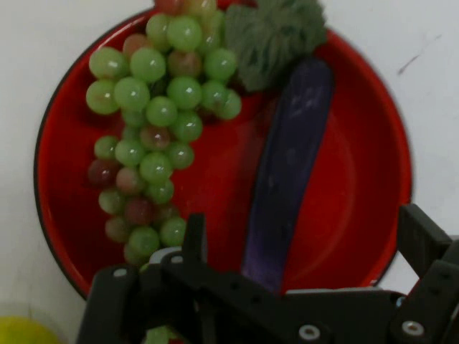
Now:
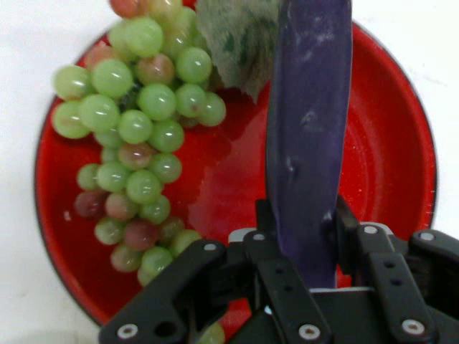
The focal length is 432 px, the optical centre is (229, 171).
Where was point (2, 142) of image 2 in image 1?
out of view
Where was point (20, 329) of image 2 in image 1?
out of view
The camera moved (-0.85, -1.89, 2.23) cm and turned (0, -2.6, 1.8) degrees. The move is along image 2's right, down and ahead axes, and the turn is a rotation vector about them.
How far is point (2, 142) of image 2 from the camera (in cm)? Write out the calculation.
Same point in image 1: out of view, so can't triangulate
Depth ~ 32.5 cm
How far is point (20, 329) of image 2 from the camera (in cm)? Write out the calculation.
Same point in image 1: out of view, so can't triangulate
Depth ~ 28.6 cm
